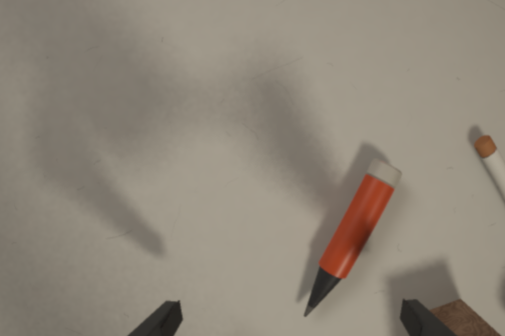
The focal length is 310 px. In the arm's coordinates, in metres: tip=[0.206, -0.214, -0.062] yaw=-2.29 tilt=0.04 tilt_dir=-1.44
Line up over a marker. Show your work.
Marker: at (354, 229)
Spot straight below the gripper: (289, 282)
Gap right in the image ≈ 0.034 m
Gap up in the image ≈ 0.036 m
Image right, in the arm's axes = (cos(yaw), sin(yaw)) = (cos(-2.29), sin(-2.29)) = (-0.659, -0.752)
Image up, in the arm's axes = (-sin(yaw), cos(yaw)) = (0.752, -0.659)
Move = gap right × image right + gap up × image up = 0.034 × (-0.659, -0.752) + 0.036 × (0.752, -0.659) = (0.005, -0.049) m
New position = tip + move = (0.206, -0.214) + (0.005, -0.049) = (0.211, -0.263) m
Distance to move = √(0.005² + (-0.049)²) = 0.049 m
Already lined up (within 0.02 m)? 0.049 ≥ 0.02, so no
